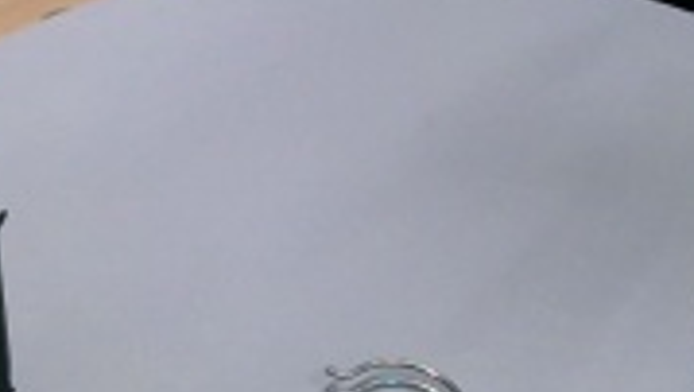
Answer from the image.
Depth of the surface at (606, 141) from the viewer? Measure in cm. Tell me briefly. Measured from the camera, the surface at (606, 141) is 42.1 cm away.
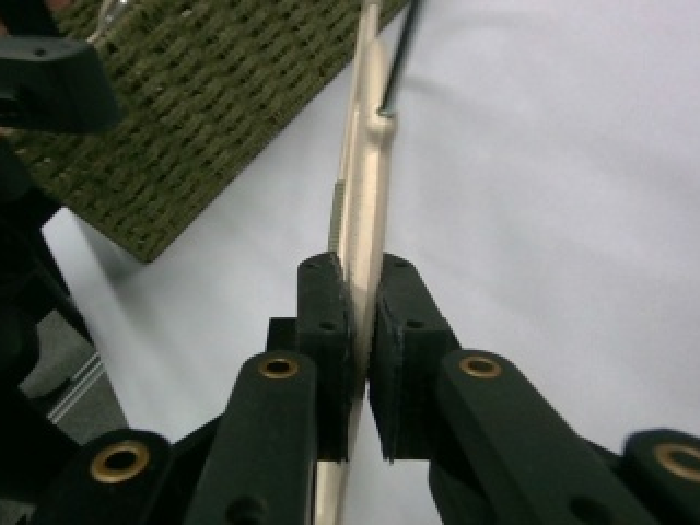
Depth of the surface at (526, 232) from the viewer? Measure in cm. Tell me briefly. Measured from the camera, the surface at (526, 232) is 21.4 cm away.
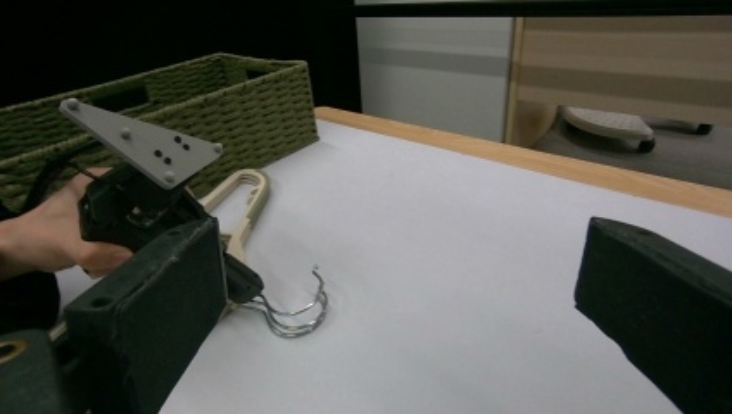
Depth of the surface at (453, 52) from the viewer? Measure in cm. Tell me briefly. Measured from the camera, the surface at (453, 52) is 151.7 cm away.
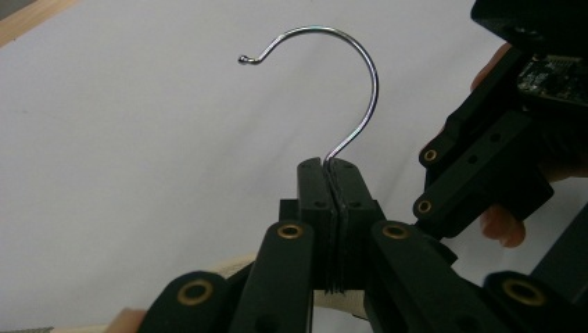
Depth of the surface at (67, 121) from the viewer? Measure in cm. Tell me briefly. Measured from the camera, the surface at (67, 121) is 22.8 cm away.
